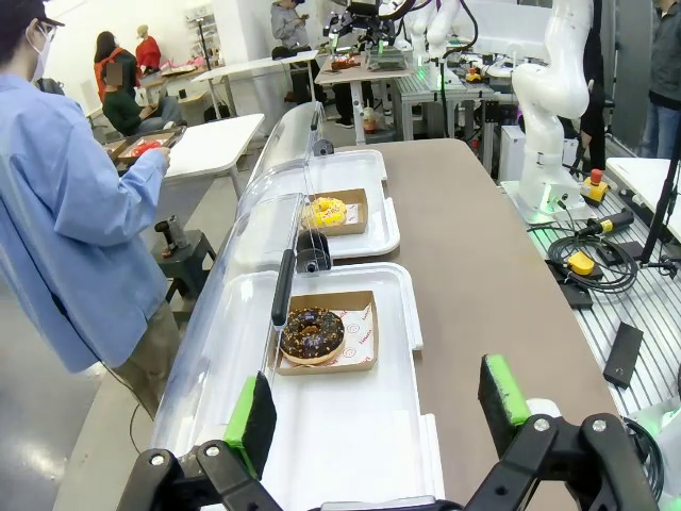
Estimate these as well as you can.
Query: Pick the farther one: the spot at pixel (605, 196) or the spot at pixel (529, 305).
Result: the spot at pixel (605, 196)
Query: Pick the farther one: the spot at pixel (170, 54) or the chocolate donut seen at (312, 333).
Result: the spot at pixel (170, 54)
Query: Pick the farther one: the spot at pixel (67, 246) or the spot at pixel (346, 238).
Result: the spot at pixel (346, 238)
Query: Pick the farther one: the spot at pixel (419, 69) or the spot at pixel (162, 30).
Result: the spot at pixel (162, 30)
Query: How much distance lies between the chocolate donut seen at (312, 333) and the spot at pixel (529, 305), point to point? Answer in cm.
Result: roughly 33.2cm
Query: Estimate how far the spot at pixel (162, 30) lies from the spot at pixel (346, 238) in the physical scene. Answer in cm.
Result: roughly 452.9cm
